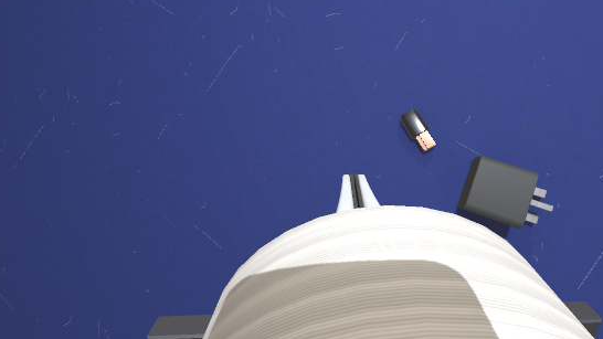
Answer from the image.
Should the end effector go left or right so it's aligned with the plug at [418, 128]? right
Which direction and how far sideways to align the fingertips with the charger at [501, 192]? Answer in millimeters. 118 to the right
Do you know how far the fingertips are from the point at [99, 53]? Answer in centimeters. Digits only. 39.7
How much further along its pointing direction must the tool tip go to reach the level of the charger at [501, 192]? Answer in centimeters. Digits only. 6.0
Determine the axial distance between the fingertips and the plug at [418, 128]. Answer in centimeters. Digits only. 11.7
